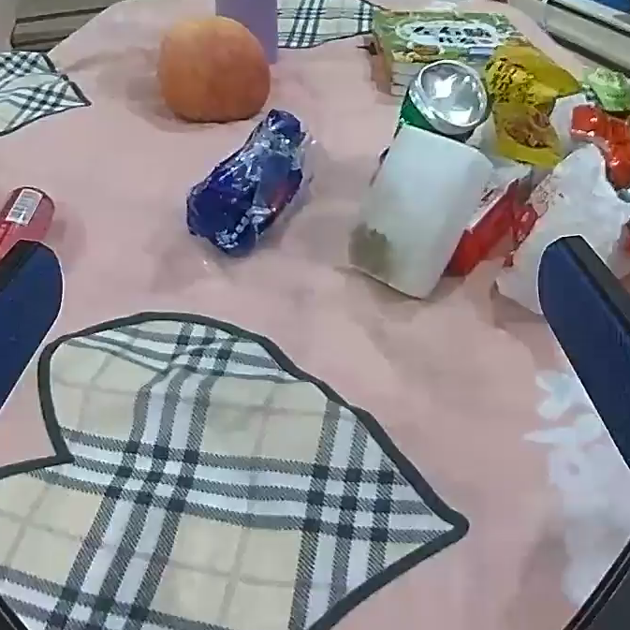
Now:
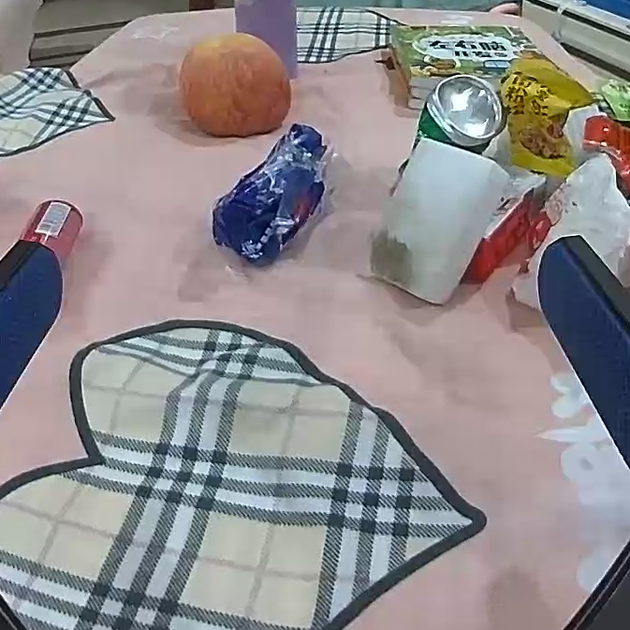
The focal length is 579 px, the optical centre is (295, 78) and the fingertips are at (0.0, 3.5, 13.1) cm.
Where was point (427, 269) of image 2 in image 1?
[408, 262]
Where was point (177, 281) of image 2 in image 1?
[150, 271]
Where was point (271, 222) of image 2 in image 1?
[247, 211]
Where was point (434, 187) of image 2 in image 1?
[416, 177]
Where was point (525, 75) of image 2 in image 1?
[511, 62]
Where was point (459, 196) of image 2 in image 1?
[441, 186]
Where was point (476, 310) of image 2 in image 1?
[458, 304]
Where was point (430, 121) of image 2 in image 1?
[412, 108]
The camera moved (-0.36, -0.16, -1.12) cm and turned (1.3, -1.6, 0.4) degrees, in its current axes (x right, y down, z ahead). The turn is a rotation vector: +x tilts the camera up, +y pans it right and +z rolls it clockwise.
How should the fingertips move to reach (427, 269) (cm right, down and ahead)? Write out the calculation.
Match in image 1: (408, 262)
Lens distortion: too large to triangulate
Depth by eye ≈ 27.9 cm
Right of the camera ≈ 6.7 cm
Down from the camera ≈ 9.8 cm
From the fingertips = (right, down, depth) - fingertips = (6.7, 9.8, 27.9) - (0.0, 3.5, 13.1) = (6.7, 6.3, 14.8) cm
Would closing now pinch that exact spot? no
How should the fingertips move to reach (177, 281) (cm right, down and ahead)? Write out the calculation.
Match in image 1: (150, 271)
Lens distortion: too large to triangulate
Depth by eye ≈ 30.6 cm
Right of the camera ≈ -6.6 cm
Down from the camera ≈ 11.4 cm
From the fingertips = (right, down, depth) - fingertips = (-6.6, 11.4, 30.6) - (0.0, 3.5, 13.1) = (-6.6, 7.9, 17.5) cm
Would closing now pinch that exact spot? no
